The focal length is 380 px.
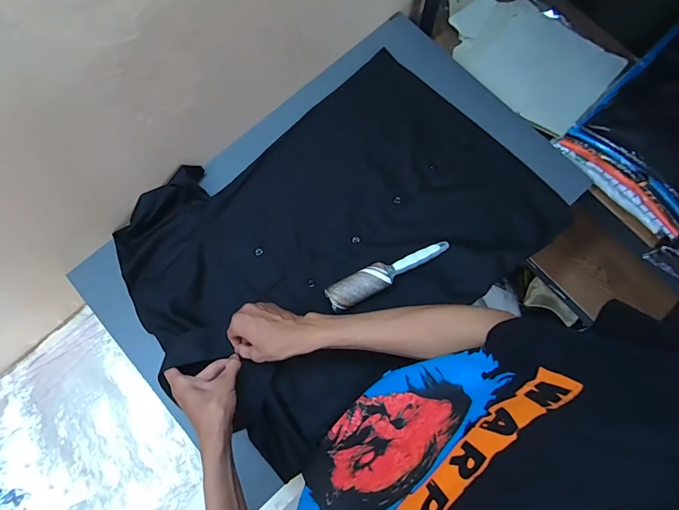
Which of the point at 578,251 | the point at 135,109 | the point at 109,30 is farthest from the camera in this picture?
the point at 578,251

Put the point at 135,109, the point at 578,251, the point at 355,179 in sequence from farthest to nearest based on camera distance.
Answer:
the point at 578,251, the point at 355,179, the point at 135,109

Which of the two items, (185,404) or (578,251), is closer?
(185,404)

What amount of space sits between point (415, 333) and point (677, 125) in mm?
598

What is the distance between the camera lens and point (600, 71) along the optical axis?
0.815 metres

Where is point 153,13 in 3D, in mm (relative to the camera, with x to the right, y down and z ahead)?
(-208, -270, 429)

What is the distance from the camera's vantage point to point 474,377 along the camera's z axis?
1.279ft

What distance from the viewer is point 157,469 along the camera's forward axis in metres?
0.736

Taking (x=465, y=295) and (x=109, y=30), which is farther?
(x=465, y=295)

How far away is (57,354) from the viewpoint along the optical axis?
79.1 cm

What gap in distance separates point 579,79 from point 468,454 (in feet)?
2.777

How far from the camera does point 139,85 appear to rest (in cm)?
48.1

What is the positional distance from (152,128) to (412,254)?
0.446 metres

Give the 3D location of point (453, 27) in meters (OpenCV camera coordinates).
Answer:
(0.243, -0.486, 0.820)

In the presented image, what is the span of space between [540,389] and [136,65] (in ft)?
1.793

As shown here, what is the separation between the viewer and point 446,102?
0.755m

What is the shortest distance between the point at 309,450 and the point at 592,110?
78.9 cm

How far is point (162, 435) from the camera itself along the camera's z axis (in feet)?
2.443

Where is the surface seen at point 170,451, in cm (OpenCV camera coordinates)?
(-32.4, 37.8, 73.8)

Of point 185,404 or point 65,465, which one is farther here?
point 65,465

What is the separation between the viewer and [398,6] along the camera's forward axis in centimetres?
77.5

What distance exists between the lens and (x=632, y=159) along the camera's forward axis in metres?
0.655

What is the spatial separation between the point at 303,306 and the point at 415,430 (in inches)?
12.23
